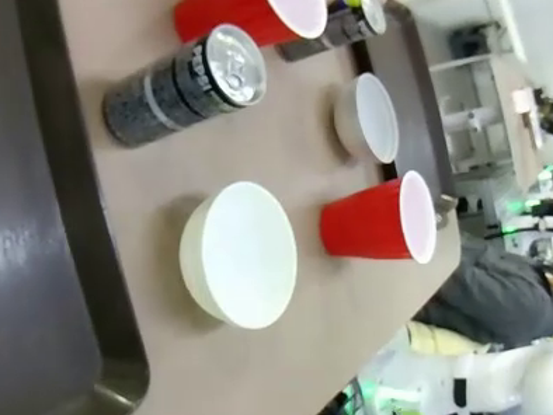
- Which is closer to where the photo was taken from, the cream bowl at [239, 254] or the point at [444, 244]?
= cream bowl at [239, 254]
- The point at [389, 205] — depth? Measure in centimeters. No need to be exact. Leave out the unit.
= 50
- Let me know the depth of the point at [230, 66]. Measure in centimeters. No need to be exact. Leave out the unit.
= 29
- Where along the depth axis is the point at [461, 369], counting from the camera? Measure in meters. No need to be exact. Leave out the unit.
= 0.85
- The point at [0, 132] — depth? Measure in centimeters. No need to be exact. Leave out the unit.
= 28
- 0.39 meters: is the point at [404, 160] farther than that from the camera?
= yes
